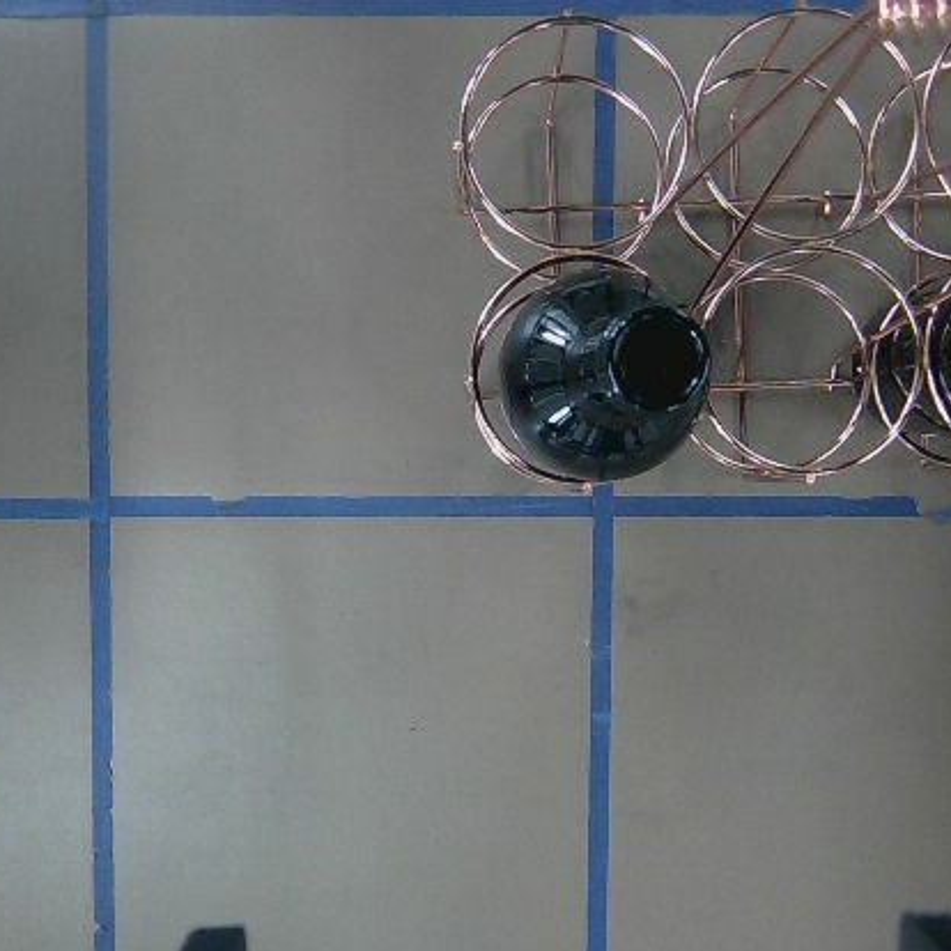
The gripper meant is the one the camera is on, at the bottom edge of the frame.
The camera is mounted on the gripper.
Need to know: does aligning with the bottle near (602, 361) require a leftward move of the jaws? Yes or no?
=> No
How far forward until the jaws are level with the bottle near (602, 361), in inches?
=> 4.6
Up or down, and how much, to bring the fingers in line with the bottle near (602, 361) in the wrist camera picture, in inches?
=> 3.8 up
